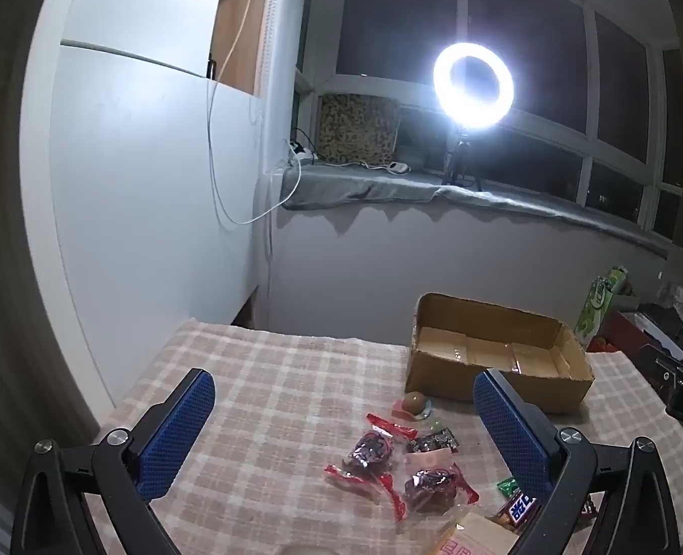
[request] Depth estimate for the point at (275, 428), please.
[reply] Approximately 29.5 cm
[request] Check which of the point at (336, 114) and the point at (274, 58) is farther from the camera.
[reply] The point at (336, 114)
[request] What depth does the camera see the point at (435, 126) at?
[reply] Approximately 130.4 cm
